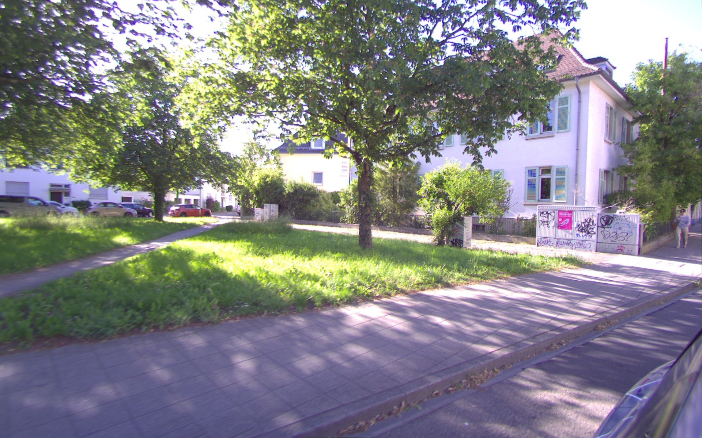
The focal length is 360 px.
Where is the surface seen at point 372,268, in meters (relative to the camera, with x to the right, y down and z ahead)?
(0.51, 1.00, 6.97)

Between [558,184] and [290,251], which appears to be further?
[558,184]

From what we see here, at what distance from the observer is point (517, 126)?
63.7 ft

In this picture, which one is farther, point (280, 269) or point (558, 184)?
point (558, 184)

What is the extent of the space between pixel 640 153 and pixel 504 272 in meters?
16.3

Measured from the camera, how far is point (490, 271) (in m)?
7.90

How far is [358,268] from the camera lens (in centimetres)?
690

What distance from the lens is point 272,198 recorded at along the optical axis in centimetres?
3057

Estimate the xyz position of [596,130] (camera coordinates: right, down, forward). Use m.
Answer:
(12.14, -3.92, 17.59)

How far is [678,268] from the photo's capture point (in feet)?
31.4

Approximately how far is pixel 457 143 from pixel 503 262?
48.0ft

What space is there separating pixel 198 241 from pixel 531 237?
42.6 ft

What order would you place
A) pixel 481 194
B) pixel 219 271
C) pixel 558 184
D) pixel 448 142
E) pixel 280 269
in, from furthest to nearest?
pixel 448 142 → pixel 558 184 → pixel 481 194 → pixel 280 269 → pixel 219 271

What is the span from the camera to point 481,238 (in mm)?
16770

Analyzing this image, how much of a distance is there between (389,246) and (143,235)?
9.80 meters

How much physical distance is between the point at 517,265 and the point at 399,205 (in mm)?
15094

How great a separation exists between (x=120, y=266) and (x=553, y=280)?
27.4 feet

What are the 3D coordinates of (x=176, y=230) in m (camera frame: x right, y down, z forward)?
(-8.88, 0.79, 18.95)

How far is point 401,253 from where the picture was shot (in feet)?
32.3

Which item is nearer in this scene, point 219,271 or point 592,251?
point 219,271

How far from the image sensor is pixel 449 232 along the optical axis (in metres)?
12.7

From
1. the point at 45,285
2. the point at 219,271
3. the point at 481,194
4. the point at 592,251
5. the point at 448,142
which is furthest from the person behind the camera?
the point at 448,142

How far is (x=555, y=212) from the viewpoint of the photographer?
45.6 feet
